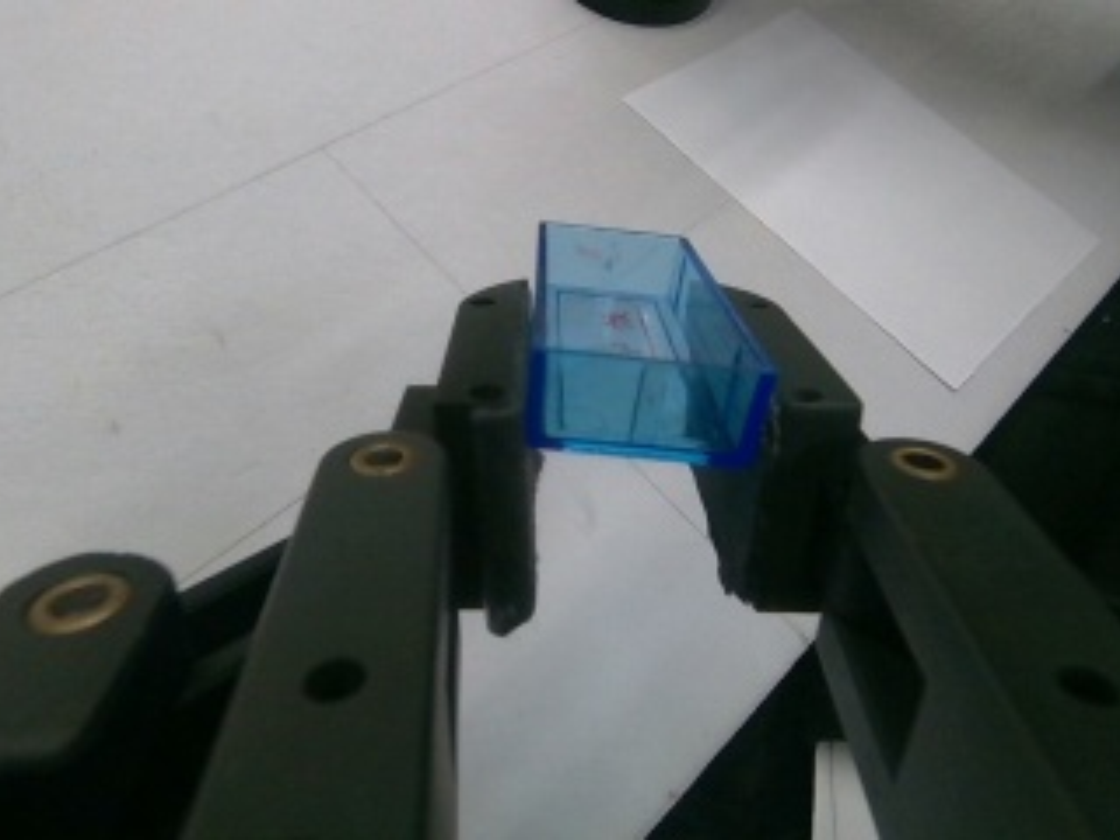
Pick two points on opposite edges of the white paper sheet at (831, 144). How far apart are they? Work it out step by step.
Physical size ≈ 14.5 cm
Edge pixels: (723, 49), (1023, 313)
Size in the image = sqrt((1023 - 723)^2 + (313 - 49)^2) = 400 px
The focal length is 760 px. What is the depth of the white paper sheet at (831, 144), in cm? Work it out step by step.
Distance from the camera = focal length * physical size / size in the image = 760 * 14.5 / 400 = 27.6 cm
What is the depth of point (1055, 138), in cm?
29.7
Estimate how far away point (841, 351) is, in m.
0.23
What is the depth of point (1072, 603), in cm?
6.0
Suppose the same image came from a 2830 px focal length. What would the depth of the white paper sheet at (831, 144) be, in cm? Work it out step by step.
Distance from the camera = focal length * physical size / size in the image = 2830 * 14.5 / 400 = 102.6 cm
